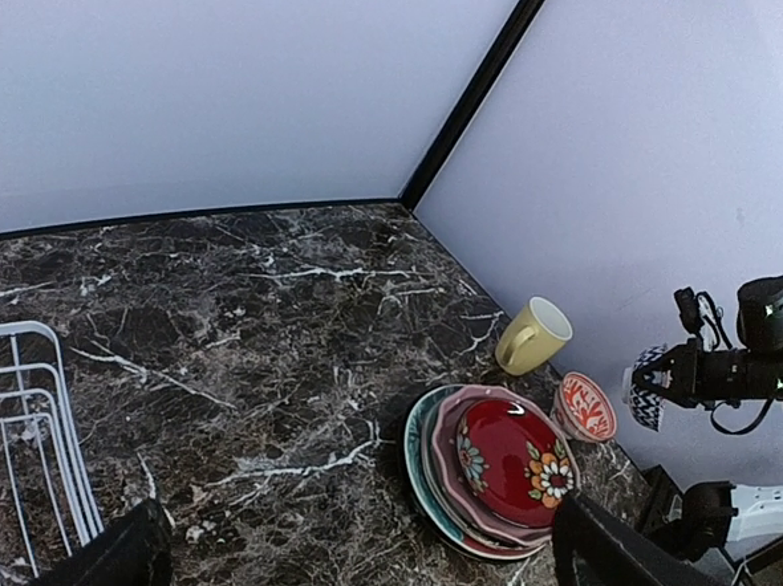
The arm brings its fingertips to the dish rack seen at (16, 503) by translating the gripper 26.0cm to the left, 16.8cm down and 10.1cm forward.
To bring the tool in line with the plate seen at (430, 399), nudge it right.
The forward offset of the plate seen at (430, 399) from the gripper's fingertips along the gripper's axis is 32.9cm.
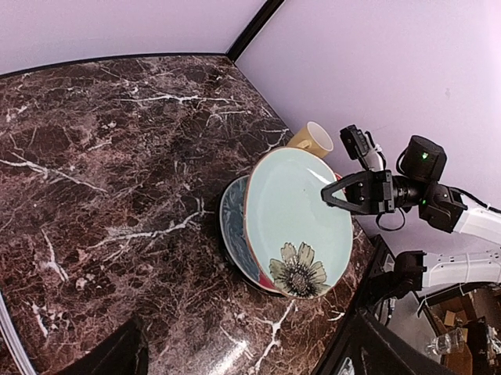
To bring the tool in line with the plate seen at (300, 237), nudge it right.
The forward offset of the plate seen at (300, 237) from the gripper's fingertips along the gripper's axis is 22.3cm.
